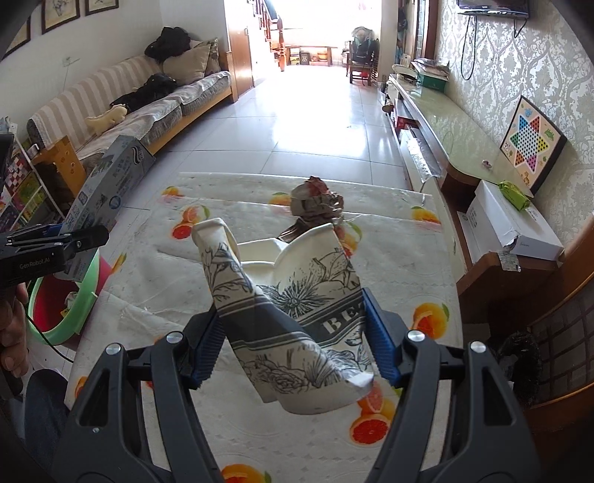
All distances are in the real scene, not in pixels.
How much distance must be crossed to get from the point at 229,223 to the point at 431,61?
74.70 inches

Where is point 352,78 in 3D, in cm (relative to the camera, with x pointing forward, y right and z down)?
(264.1, 80.9, -219.2)

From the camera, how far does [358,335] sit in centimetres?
8.7

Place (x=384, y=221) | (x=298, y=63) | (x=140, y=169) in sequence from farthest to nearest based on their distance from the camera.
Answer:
1. (x=298, y=63)
2. (x=384, y=221)
3. (x=140, y=169)

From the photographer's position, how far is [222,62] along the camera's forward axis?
172.4 centimetres

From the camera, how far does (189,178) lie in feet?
1.444

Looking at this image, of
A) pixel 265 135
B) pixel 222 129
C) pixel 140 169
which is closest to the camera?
pixel 140 169

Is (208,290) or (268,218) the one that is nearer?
(208,290)

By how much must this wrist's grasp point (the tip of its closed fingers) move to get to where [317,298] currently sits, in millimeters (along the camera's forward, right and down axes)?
(-33, 9, -8)

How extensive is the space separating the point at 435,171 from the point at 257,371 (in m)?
0.889

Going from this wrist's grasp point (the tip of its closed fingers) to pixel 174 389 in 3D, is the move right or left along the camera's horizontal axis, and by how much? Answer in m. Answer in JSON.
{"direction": "left", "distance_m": 0.036}

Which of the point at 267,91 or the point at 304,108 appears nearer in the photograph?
the point at 304,108

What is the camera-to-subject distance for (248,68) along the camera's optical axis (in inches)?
87.52

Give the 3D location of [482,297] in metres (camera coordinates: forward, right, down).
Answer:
(0.453, 0.513, 0.178)

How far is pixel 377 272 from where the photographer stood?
28.6cm

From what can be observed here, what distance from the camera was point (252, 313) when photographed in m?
0.073

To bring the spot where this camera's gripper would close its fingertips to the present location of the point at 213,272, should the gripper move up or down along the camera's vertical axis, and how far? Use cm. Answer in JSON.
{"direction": "up", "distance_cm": 2.2}

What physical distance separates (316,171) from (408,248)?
95.2 cm

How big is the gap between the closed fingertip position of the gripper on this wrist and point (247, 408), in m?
0.165

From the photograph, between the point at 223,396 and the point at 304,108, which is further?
the point at 304,108

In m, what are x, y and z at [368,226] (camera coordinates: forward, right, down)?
(0.338, 0.111, -0.009)

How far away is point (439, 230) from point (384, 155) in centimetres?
114.0

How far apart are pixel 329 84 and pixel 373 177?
6.879ft

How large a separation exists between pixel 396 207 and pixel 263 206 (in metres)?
0.226

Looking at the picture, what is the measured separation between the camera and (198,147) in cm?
144.8

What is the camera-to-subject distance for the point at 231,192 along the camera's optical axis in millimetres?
402

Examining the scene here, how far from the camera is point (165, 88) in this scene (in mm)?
1314
